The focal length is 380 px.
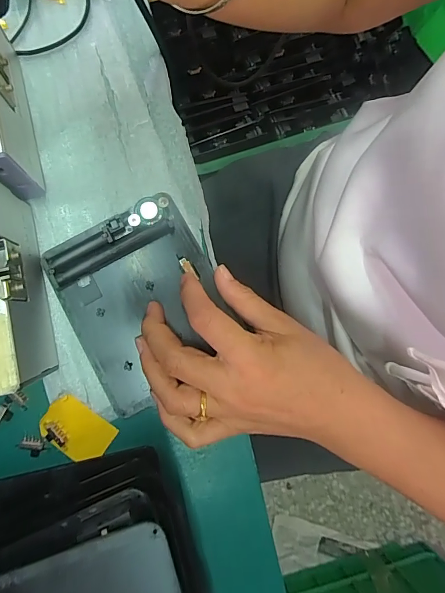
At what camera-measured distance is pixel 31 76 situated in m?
0.269

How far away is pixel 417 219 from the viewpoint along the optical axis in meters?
0.229

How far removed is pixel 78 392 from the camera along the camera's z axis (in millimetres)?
268

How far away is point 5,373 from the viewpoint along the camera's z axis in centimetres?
19.0

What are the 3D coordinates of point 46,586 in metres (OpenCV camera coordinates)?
(-0.072, 0.112, 0.163)

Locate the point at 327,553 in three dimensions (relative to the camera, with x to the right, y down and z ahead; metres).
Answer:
(0.232, 0.584, 1.050)

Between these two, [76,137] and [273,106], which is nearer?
[76,137]

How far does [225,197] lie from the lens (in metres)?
0.461

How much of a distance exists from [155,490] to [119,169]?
0.712 ft

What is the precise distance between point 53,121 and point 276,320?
229 mm

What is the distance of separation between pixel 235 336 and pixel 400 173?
14.1 cm

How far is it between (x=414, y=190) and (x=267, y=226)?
0.225 m

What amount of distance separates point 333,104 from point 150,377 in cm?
53.0

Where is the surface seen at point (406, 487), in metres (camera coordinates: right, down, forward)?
(0.114, 0.115, 0.283)

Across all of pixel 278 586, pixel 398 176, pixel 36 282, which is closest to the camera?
pixel 398 176

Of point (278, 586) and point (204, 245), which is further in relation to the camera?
point (278, 586)

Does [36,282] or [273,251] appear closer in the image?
[36,282]

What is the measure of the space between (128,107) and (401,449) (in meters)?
0.303

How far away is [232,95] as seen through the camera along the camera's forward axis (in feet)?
1.881

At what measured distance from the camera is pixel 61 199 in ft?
0.882

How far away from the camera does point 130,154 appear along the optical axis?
0.912 ft

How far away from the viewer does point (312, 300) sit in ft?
1.256

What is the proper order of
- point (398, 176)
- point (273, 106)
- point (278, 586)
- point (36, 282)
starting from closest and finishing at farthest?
point (398, 176) < point (36, 282) < point (278, 586) < point (273, 106)
